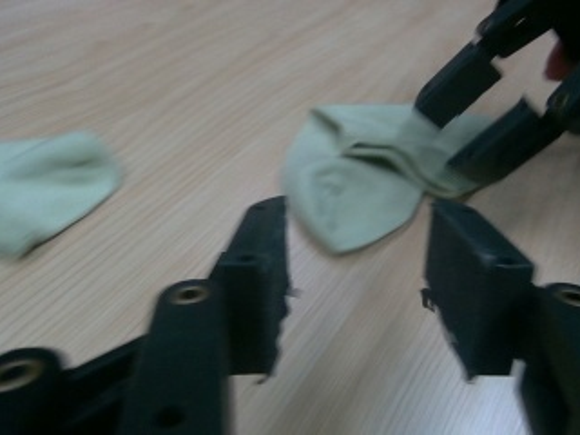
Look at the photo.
Prompt: Give the depth of pixel (256, 200) relative to the camera.
Response: About 20.1 cm.

Prompt: What's the z-distance of pixel (274, 58) from the camera?
Response: About 29.8 cm.

Prompt: Depth to pixel (359, 214), please.
Response: About 19.4 cm.

Prompt: Tell me how far into the scene pixel (562, 84) sits, measured from the camera.
Response: About 13.6 cm.

Prompt: Please give distance of pixel (256, 200) from pixel (274, 58).
Response: About 14.7 cm.

